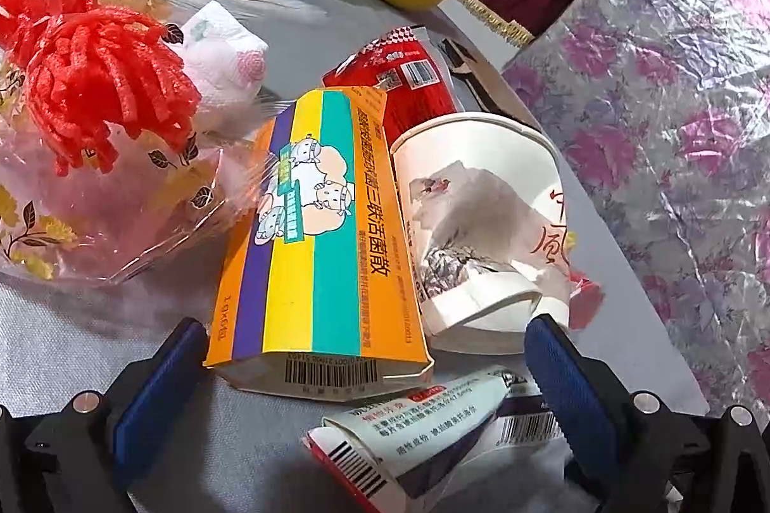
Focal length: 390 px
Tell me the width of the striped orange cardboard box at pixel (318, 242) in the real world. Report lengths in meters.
Approx. 0.057m.
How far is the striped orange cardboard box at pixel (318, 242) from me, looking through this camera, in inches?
Approx. 4.2in.
